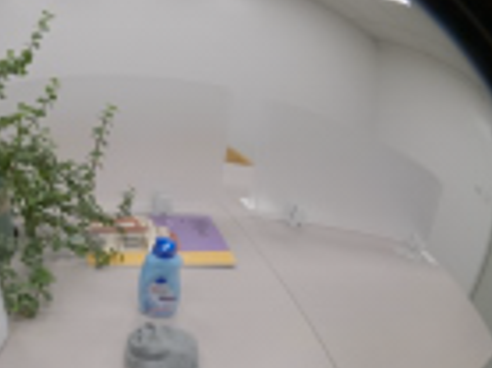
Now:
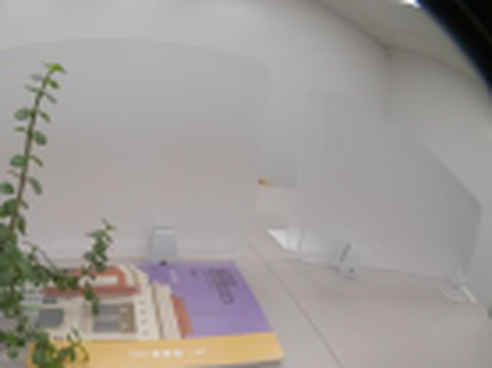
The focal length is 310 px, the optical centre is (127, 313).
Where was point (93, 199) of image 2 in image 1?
[119, 175]
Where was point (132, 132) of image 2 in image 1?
[144, 134]
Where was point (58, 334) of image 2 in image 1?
[103, 250]
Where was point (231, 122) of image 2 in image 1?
[206, 126]
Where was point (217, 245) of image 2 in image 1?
[198, 205]
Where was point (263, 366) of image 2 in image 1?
[223, 268]
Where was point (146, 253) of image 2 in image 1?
[152, 209]
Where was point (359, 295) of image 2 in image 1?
[303, 239]
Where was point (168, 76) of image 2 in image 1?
[166, 98]
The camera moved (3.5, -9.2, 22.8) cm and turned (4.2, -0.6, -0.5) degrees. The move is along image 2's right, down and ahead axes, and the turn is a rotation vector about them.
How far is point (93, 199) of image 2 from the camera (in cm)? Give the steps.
Match in image 1: (119, 175)
Lens distortion: too large to triangulate
Depth by eye ≈ 38.0 cm
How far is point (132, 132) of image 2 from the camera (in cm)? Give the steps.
Match in image 1: (144, 134)
Lens distortion: too large to triangulate
Depth by eye ≈ 32.9 cm
